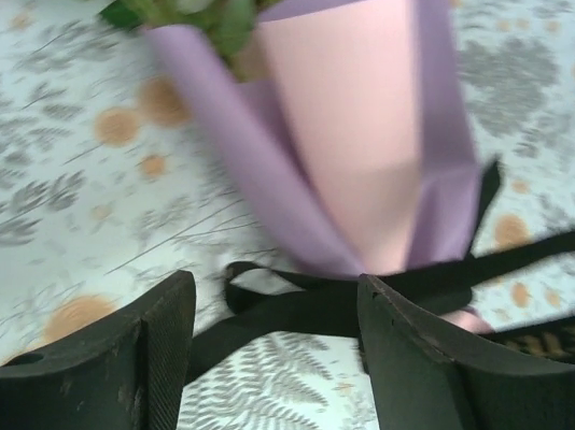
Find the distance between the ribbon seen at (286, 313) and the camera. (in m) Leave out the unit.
0.285
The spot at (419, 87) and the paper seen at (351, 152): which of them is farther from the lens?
spot at (419, 87)
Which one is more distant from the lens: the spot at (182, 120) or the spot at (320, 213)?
spot at (182, 120)
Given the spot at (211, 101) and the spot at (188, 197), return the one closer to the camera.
spot at (211, 101)
